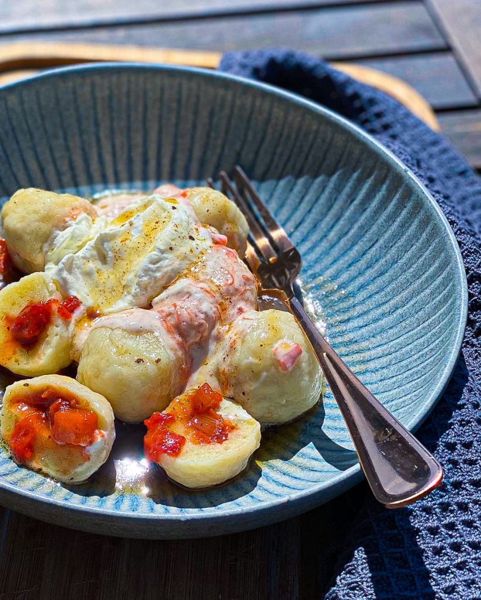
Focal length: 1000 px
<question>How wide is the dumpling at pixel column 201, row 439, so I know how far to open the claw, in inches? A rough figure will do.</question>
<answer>2 inches</answer>
